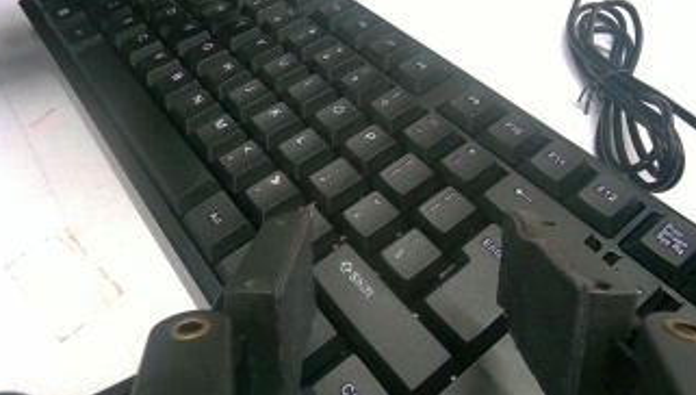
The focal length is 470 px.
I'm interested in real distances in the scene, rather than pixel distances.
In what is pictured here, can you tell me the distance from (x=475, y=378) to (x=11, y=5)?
1.064 feet

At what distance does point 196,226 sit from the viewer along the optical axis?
0.502 feet

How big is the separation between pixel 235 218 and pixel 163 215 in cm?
2.8

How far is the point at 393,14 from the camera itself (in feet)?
0.83

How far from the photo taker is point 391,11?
0.26m

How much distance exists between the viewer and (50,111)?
224 mm

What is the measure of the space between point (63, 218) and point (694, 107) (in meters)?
0.26

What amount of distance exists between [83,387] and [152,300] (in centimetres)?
3.2

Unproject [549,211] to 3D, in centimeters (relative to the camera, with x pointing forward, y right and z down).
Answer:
(14.3, 6.2, 0.4)

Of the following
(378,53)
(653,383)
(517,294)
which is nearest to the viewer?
(653,383)

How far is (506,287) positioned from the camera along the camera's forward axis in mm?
95

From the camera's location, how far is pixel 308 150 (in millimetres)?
166

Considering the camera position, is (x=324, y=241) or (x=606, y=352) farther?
(x=324, y=241)

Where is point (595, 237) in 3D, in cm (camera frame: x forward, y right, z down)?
(13.8, 7.4, 1.2)

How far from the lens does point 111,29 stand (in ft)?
0.75

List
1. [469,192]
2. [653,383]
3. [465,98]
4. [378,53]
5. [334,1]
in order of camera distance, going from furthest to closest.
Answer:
[334,1] > [378,53] > [465,98] > [469,192] > [653,383]

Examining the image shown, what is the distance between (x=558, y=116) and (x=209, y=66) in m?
0.15

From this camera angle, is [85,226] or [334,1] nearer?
[85,226]

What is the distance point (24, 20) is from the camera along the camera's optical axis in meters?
0.28

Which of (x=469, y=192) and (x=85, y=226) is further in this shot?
(x=85, y=226)

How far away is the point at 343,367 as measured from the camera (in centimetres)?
12.0

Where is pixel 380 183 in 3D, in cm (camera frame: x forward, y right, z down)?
(15.7, 1.1, -0.5)
